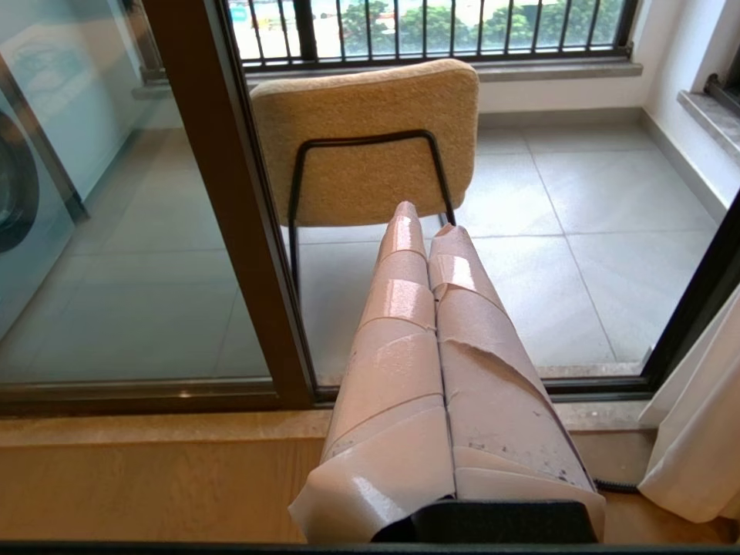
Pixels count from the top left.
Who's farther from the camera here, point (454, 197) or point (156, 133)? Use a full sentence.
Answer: Between point (454, 197) and point (156, 133), the object deeper in the scene is point (454, 197).
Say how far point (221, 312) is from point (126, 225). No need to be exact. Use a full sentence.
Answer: Measured point to point, point (221, 312) and point (126, 225) are 29 cm apart.
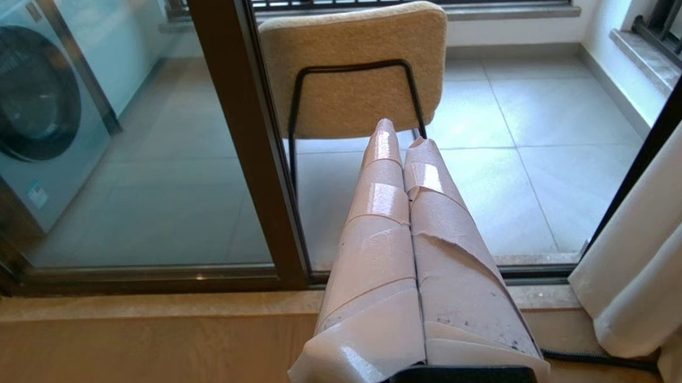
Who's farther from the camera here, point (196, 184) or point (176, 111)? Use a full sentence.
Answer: Between point (196, 184) and point (176, 111), the object deeper in the scene is point (196, 184).
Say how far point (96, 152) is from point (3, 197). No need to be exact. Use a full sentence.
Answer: Measured point to point, point (96, 152) and point (3, 197) are 37 cm apart.
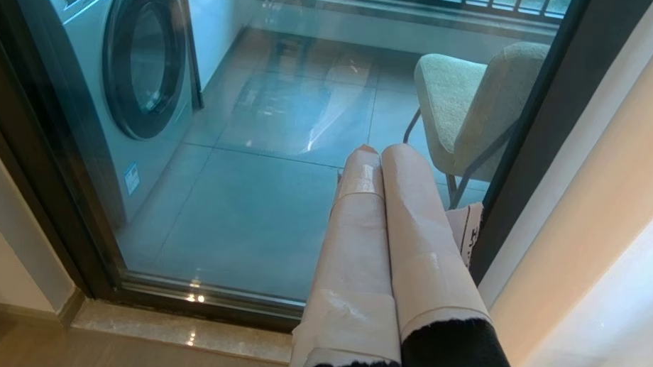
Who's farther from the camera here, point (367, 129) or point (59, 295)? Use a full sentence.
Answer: Between point (367, 129) and point (59, 295), the object deeper in the scene is point (59, 295).
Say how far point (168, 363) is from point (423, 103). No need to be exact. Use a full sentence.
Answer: Measured point to point, point (168, 363) and point (423, 103) are 93 cm apart.
